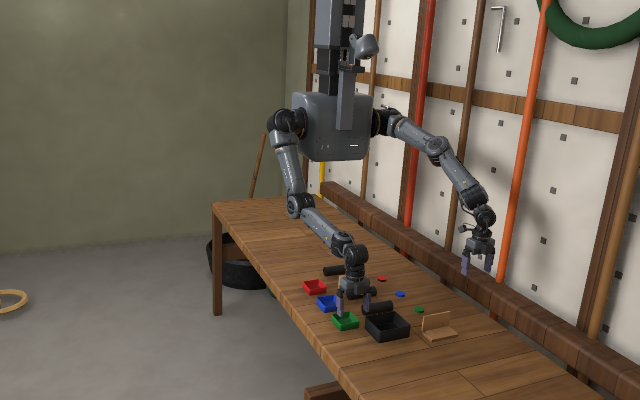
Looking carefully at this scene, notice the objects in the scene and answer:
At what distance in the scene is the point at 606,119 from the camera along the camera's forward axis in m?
1.709

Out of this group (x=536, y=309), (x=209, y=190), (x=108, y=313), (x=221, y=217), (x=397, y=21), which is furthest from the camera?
(x=209, y=190)

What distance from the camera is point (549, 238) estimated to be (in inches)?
77.81

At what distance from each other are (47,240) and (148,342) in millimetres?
1760

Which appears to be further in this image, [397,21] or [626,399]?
[397,21]

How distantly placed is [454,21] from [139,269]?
296.6 cm

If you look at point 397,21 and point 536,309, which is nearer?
point 536,309

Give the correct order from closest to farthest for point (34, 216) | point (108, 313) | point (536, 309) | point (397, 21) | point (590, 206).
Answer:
point (590, 206), point (536, 309), point (397, 21), point (108, 313), point (34, 216)

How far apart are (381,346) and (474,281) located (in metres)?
0.582

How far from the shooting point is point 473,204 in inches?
70.86

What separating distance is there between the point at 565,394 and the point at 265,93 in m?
3.657

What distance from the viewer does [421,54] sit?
2.590m

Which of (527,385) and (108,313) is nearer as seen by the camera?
(527,385)

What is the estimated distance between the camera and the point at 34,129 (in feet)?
13.181

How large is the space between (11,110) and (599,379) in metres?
4.117

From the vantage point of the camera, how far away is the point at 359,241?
9.067 feet

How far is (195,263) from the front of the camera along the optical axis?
4234mm

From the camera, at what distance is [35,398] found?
8.550ft

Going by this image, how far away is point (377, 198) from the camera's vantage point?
10.291 feet

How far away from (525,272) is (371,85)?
1412 mm

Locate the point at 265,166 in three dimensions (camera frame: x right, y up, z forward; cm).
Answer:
(-51.1, 31.4, 488.4)

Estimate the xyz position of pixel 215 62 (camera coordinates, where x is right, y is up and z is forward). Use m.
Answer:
(-0.887, 1.167, 4.423)

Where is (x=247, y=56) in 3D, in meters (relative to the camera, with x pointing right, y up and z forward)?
(-0.628, 1.244, 4.518)
